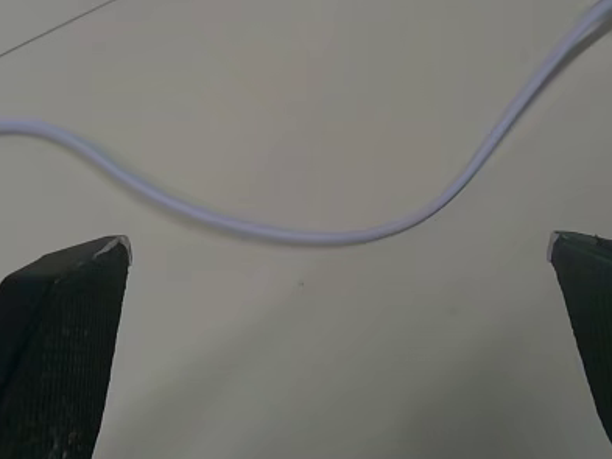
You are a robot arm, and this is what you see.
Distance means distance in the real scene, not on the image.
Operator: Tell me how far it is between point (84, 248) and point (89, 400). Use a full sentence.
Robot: Taking depth into account, point (84, 248) and point (89, 400) are 0.9 in apart.
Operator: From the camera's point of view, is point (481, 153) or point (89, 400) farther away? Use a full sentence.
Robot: Between point (89, 400) and point (481, 153), the greater distance from the camera belongs to point (481, 153).
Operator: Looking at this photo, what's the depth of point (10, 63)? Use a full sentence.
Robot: The distance from the camera to point (10, 63) is 10.6 in.
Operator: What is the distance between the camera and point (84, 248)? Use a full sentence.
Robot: The distance from the camera to point (84, 248) comes out to 3.6 in.
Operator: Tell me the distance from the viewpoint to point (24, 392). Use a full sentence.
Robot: The scene depth at point (24, 392) is 2.5 in.
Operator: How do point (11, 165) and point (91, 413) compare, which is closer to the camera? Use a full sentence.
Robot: Comparing point (11, 165) with point (91, 413), the nearer to the camera is point (91, 413).
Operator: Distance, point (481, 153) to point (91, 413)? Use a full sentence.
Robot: Measured point to point, point (481, 153) and point (91, 413) are 6.5 in apart.
